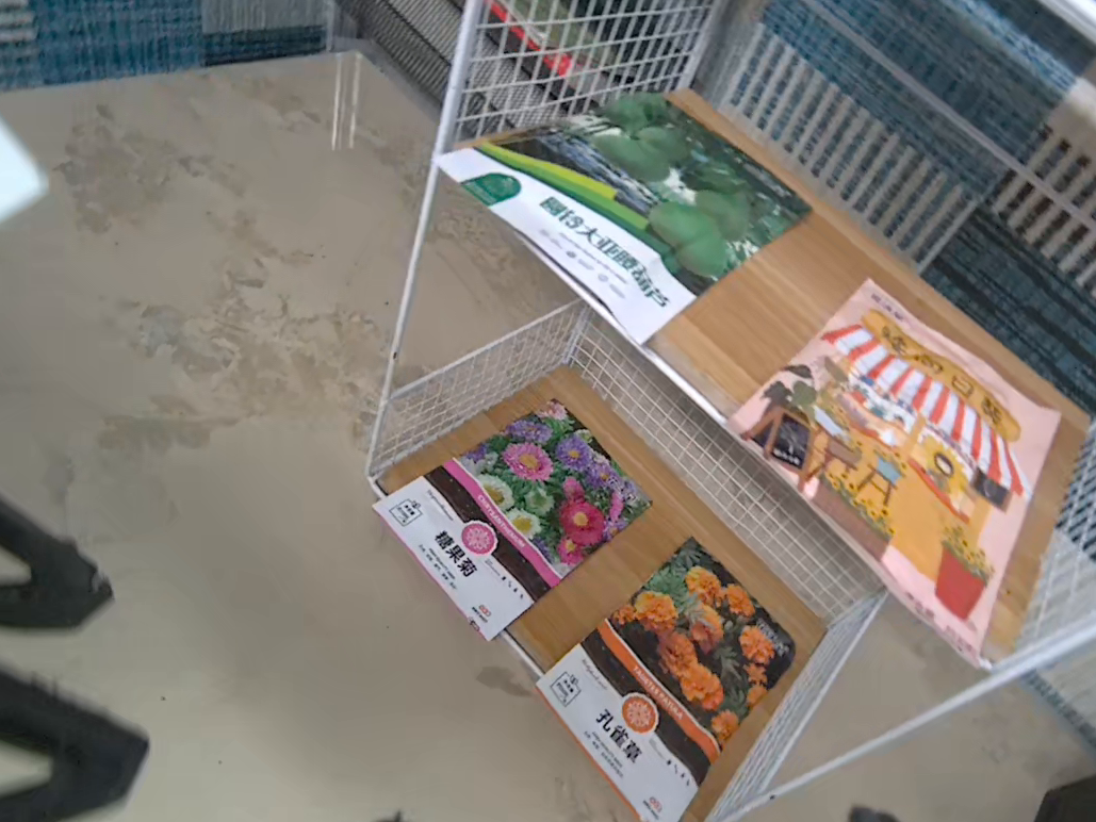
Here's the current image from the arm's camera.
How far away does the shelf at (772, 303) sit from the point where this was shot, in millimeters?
336 mm
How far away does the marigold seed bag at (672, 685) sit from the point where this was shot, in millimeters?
475 mm
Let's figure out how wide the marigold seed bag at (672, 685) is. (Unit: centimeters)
10.9 cm
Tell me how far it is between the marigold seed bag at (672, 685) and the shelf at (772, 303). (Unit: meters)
0.254 m
